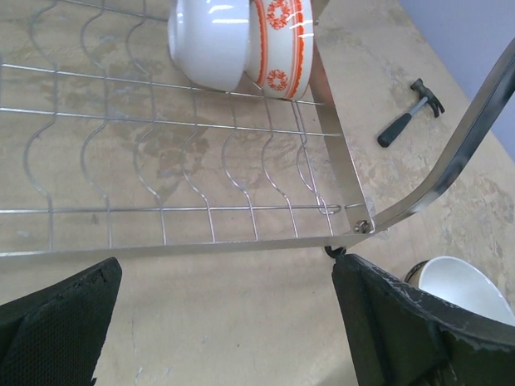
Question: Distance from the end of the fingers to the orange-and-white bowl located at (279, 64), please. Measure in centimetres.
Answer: 22.6 cm

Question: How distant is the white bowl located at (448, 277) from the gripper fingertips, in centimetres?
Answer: 28.4 cm

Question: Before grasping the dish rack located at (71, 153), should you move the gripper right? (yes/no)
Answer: no

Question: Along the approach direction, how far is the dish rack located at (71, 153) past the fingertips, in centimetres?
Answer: 16.3 cm

